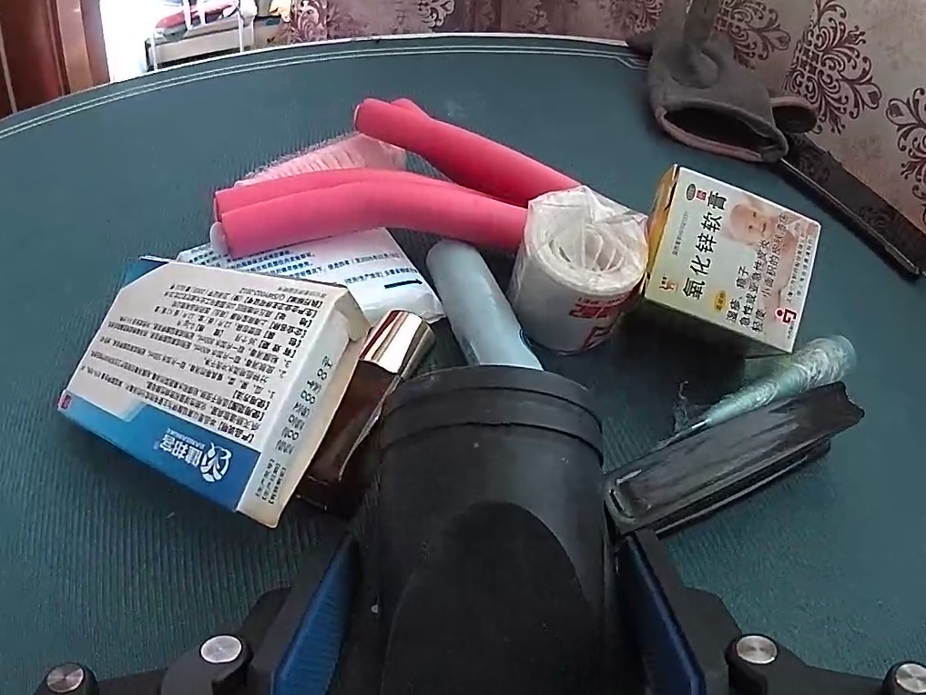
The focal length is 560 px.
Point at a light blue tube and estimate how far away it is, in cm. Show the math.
Pixel: (483, 323)
Endpoints: (450, 325), (505, 297)
Size in the image = √((505 - 450)² + (325 - 297)²) = 62 px
Physical size ≈ 1.8 cm
Distance = focal length × physical size / size in the image = 560 × 1.8 / 62 = 16.3 cm
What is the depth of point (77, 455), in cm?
13.3
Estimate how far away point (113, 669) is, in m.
0.10
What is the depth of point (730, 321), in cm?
15.2
